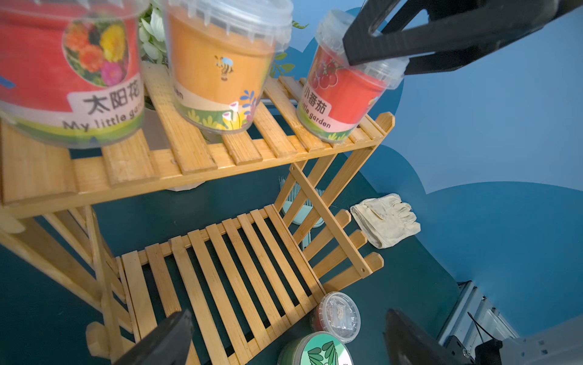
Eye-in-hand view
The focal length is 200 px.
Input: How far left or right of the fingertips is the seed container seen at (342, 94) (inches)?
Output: 1.5 inches right
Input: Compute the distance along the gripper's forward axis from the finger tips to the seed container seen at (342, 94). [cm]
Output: 9.6 centimetres
